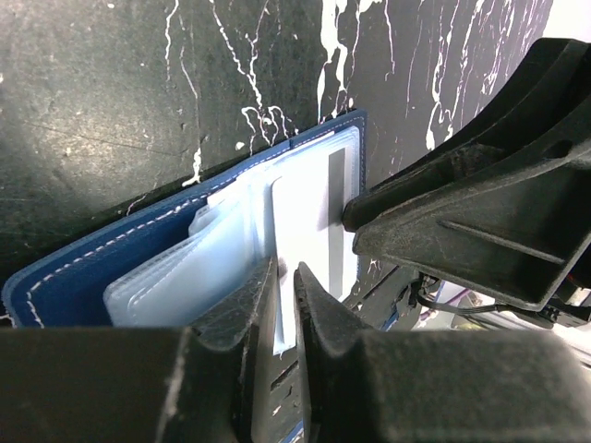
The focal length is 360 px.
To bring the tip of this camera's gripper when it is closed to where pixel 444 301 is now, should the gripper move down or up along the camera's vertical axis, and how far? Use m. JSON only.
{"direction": "down", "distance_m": 0.070}

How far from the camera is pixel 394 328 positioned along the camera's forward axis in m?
0.373

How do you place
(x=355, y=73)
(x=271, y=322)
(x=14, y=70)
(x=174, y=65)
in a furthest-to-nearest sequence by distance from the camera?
(x=355, y=73)
(x=271, y=322)
(x=174, y=65)
(x=14, y=70)

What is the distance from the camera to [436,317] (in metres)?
0.546

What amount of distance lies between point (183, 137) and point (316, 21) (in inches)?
2.78

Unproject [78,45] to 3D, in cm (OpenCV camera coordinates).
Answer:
(-4.6, -3.9, 7.8)

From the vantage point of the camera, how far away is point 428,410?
3.0 centimetres

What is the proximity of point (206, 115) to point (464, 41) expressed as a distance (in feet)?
0.786

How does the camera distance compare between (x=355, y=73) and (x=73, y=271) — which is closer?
(x=73, y=271)

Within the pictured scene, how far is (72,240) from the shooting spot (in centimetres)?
9.0

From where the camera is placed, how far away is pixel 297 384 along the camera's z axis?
0.778ft

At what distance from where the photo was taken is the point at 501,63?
14.58 inches

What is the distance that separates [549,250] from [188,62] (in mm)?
147

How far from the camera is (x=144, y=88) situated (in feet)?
0.302

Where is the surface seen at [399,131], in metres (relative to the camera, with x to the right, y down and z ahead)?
(0.069, -0.058, 0.225)

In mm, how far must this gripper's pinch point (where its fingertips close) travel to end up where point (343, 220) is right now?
45

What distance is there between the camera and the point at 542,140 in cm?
13.1

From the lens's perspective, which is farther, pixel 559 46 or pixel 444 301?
pixel 444 301

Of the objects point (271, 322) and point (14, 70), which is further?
point (271, 322)

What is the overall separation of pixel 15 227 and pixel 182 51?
2.35 inches

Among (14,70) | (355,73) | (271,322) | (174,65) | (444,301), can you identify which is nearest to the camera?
(14,70)

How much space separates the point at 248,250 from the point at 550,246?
0.390ft

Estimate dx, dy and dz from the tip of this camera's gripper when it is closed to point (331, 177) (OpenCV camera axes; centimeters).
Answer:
(2.1, -4.0, 1.3)

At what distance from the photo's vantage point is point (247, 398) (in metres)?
0.071

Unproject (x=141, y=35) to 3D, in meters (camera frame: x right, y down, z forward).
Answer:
(-0.036, -0.046, 0.087)

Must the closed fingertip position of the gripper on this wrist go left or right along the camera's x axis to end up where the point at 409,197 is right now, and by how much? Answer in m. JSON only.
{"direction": "right", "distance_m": 0.058}

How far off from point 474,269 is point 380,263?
0.123 m
